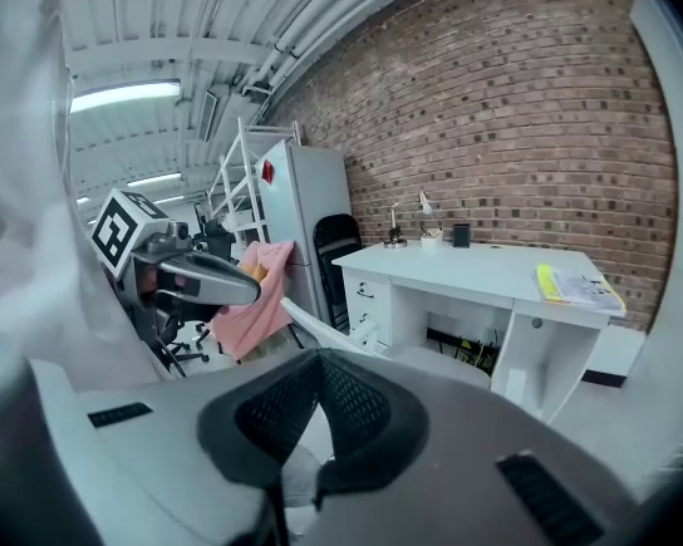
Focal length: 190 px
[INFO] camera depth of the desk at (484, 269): 0.668 m
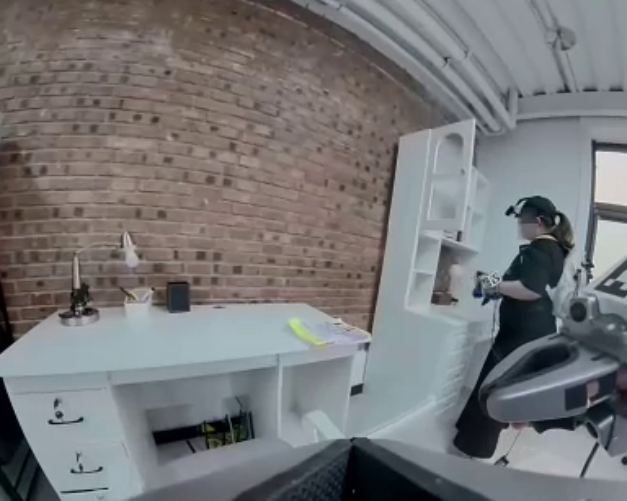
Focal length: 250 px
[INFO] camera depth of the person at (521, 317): 0.727 m
